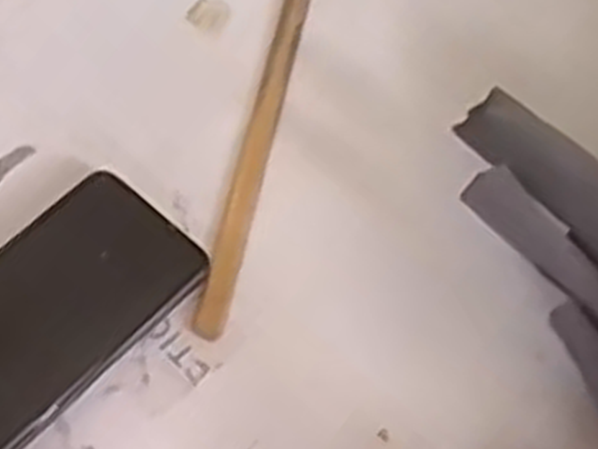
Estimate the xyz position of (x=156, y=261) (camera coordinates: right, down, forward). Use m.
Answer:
(-0.067, 0.017, 0.529)

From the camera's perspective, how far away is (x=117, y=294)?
0.522 metres

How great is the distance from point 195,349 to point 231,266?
4.5 centimetres

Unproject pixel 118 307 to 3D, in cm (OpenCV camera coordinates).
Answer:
(-8.4, 3.9, 52.1)

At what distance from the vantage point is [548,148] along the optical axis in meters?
0.515

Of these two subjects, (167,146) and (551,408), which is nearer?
(551,408)

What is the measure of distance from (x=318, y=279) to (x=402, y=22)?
0.166m

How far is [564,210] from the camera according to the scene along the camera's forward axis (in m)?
0.509

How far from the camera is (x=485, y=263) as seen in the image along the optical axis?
555 mm

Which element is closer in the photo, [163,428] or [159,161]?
[163,428]

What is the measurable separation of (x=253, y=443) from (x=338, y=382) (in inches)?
1.90

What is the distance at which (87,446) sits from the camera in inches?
19.61

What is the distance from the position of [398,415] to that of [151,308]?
12.3 centimetres

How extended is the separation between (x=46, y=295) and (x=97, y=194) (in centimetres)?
5.7

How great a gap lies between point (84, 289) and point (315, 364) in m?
0.113

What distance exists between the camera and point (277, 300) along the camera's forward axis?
536 millimetres

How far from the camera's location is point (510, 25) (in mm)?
633

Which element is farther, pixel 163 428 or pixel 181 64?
pixel 181 64

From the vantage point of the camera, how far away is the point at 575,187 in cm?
50.8

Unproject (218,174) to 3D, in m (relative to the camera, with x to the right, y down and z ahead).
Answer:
(-0.040, -0.025, 0.565)

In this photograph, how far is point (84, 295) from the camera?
51.9 centimetres
